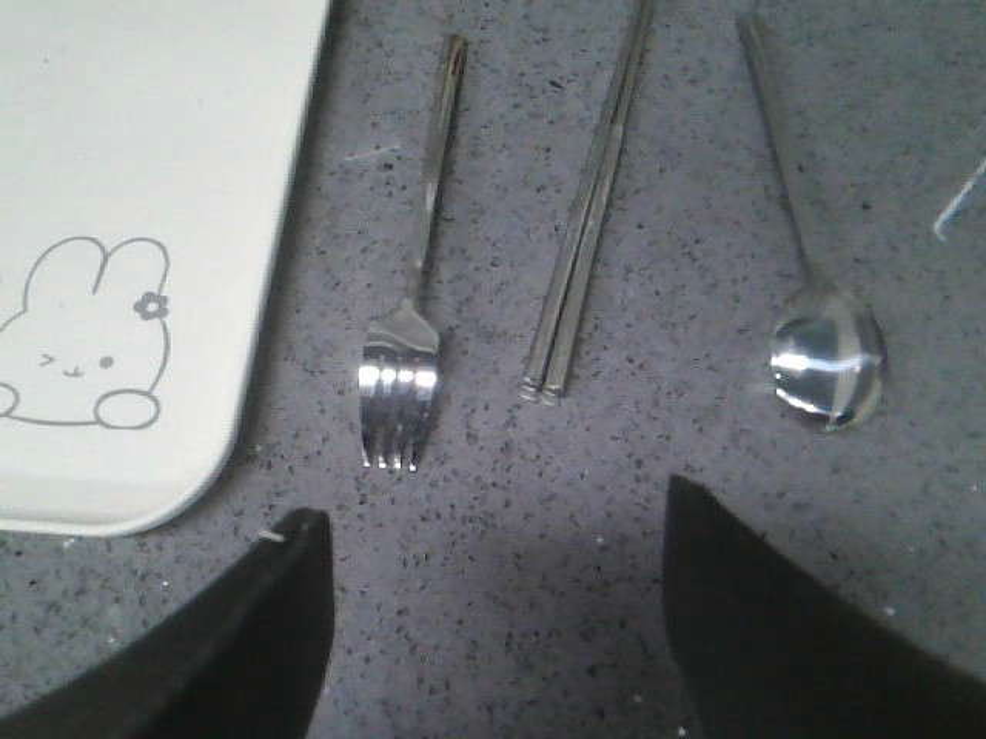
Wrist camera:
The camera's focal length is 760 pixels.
From the fingertips, how would one move along the gripper's axes to arrive at the thin shiny utensil handle seen at (x=453, y=54), in inches? No need to be exact. Leave out the unit. Use signs: + is right and up and forward.
-1, 3, 9
Hey, is the hand aimed at the fork to within about 1 inch?
no
What direction, left or right, puts the gripper in line with the white plate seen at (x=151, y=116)?
left
Tell me the distance from the viewpoint to the fork. Answer in inches. No need to be exact. Leave out the unit.
10
How far away along the pointing direction is the white plate from the gripper fingertips, in inches? No need to be exact. Leave out the unit.
8
